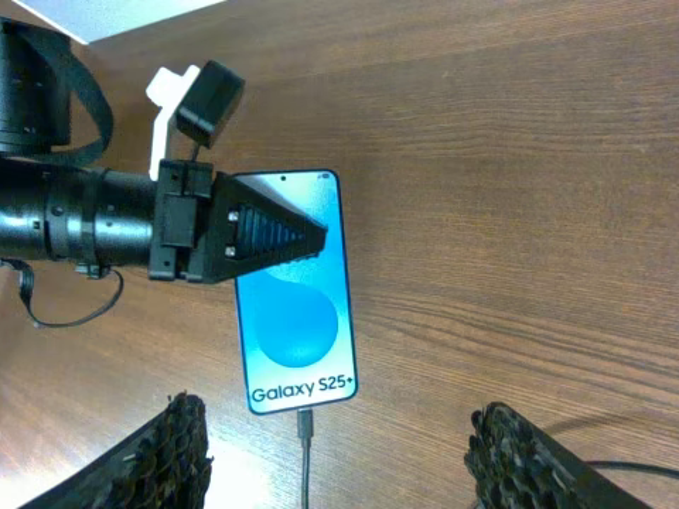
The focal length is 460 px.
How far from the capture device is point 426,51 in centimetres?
45.1

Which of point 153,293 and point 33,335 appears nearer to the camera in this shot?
point 153,293

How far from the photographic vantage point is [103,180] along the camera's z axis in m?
0.26

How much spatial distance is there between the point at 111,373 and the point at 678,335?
59.6 centimetres

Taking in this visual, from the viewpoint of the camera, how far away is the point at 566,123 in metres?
0.36

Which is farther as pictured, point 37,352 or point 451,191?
point 37,352

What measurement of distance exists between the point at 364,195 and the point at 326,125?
0.10 m

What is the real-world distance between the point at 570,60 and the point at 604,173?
106mm

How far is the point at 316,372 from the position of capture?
0.994 feet

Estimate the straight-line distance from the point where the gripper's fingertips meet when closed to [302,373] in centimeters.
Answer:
21.2

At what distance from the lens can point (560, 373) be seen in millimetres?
316

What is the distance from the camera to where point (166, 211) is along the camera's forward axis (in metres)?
0.24

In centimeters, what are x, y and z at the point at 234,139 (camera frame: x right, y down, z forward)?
(-13.1, -14.4, 57.5)

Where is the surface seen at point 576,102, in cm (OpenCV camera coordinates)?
(18.8, -12.1, 35.8)

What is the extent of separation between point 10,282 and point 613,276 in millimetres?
903

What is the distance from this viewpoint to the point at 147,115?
27.66 inches

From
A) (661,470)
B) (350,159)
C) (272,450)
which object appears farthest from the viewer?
(350,159)

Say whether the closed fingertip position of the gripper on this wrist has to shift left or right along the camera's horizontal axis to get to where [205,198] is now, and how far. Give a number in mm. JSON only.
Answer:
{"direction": "left", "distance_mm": 76}

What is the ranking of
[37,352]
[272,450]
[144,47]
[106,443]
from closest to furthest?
[272,450]
[106,443]
[37,352]
[144,47]

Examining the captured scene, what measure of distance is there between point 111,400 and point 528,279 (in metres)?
0.51

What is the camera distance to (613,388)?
297 mm

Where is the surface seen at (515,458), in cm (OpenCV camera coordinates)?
(2.9, 3.4, 7.5)

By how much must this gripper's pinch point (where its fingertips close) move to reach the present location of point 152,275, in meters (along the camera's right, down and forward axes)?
(-0.097, -0.024, 0.141)

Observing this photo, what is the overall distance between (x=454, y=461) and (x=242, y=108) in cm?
46.7

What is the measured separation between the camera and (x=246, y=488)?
43.1 centimetres

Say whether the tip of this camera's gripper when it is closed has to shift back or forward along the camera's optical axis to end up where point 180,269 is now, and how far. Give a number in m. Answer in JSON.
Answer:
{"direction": "forward", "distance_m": 0.162}

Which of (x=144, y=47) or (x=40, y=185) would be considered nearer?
(x=40, y=185)
